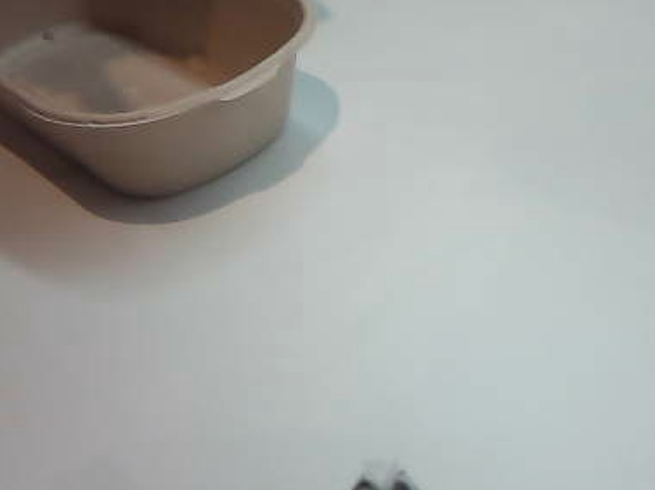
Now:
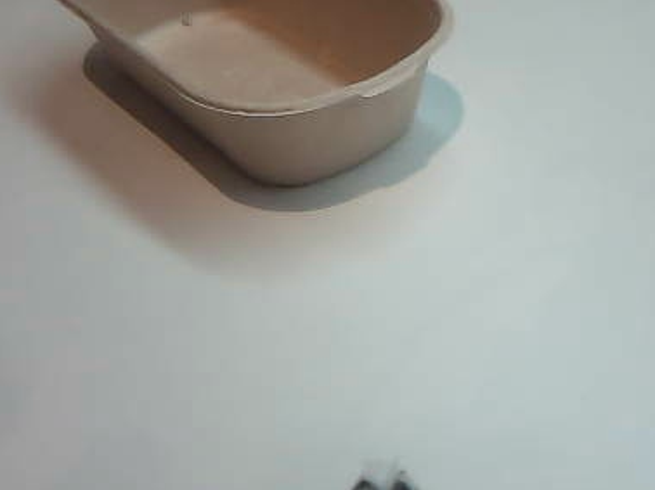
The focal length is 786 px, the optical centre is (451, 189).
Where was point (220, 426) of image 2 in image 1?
[78, 450]
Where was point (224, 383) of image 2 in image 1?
[82, 405]
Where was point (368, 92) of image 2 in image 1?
[228, 95]
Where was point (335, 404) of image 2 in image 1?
[199, 416]
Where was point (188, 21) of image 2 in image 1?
[49, 36]
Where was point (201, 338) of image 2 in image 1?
[59, 361]
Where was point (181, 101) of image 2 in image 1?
[30, 117]
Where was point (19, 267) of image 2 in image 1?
out of view
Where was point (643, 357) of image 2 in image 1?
[511, 341]
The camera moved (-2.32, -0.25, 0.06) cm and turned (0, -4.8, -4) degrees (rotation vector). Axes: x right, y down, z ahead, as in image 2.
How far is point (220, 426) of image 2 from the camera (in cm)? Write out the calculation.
In image 1: (78, 450)
Lens distortion: small
Without the rotation = (78, 450) rotated by (0, 4.8, 4) degrees = (139, 417)
Disparity in x = 139 - 220 = -81 px
Pixels from centre = 139 - 451 = -312 px
Depth = (focal length * move right - pixels from centre * move ahead) / disparity = (786 * (-2.32) - (-312) * 0.06) / (-81) = (-1823.52 - (-18.72)) / (-81) = -1804.8 / (-81) = 22.3 cm
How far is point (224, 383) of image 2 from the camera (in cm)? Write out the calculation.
In image 1: (82, 405)
Lens distortion: small
Without the rotation = (82, 405) rotated by (0, 4.8, 4) degrees = (146, 374)
Disparity in x = 146 - 224 = -78 px
Pixels from centre = 146 - 451 = -305 px
Depth = (focal length * move right - pixels from centre * move ahead) / disparity = (786 * (-2.32) - (-305) * 0.06) / (-78) = (-1823.52 - (-18.3)) / (-78) = -1805.22 / (-78) = 23.1 cm
